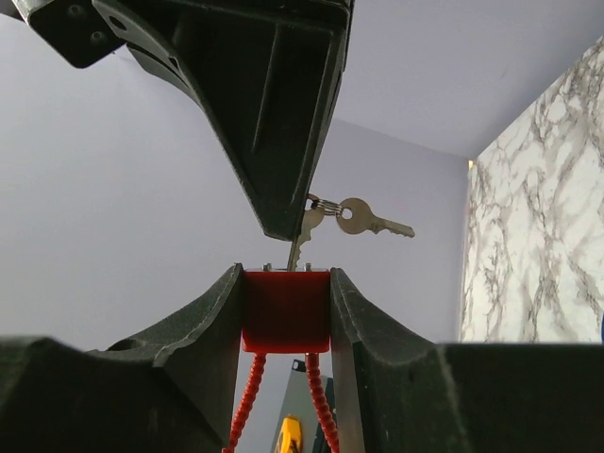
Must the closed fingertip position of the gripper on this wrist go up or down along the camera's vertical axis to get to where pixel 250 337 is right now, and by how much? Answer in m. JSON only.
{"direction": "down", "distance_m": 0.020}

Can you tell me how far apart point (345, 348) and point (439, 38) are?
0.755m

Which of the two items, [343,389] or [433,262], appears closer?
[343,389]

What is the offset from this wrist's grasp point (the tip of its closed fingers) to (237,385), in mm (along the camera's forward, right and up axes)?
(503, -113, -255)

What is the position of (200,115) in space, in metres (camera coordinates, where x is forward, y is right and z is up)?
(0.851, -0.240, 0.267)

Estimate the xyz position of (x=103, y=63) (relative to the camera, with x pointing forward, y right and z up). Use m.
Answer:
(0.851, -0.468, 0.389)

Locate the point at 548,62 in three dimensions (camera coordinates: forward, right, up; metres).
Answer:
(0.681, 0.455, 0.313)

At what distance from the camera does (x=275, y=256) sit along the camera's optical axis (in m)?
0.762

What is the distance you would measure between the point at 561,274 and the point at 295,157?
1.783 feet

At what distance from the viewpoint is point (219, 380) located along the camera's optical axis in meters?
0.095

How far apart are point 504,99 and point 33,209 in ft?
3.202

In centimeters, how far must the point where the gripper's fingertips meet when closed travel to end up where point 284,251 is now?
62.1

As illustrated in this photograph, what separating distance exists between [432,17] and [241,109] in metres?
0.663

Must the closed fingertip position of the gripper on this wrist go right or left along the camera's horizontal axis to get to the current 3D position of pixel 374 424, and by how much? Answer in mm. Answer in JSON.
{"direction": "right", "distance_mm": 18}

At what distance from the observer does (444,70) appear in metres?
0.745

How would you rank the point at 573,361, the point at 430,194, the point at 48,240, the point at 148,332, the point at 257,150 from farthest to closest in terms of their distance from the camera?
the point at 430,194 → the point at 48,240 → the point at 257,150 → the point at 148,332 → the point at 573,361

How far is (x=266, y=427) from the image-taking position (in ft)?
2.094

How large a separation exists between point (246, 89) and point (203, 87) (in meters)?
0.017

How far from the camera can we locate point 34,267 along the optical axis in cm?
66.8

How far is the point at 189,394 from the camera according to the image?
0.228 feet

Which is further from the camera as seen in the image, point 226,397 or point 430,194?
point 430,194

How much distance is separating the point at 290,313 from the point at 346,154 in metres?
0.793

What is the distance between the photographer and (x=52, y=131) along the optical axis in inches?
30.23

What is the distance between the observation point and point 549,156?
0.627 meters

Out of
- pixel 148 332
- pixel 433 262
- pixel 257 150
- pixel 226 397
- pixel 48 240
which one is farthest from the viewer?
pixel 433 262

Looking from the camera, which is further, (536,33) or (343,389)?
(536,33)

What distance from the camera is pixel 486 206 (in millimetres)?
794
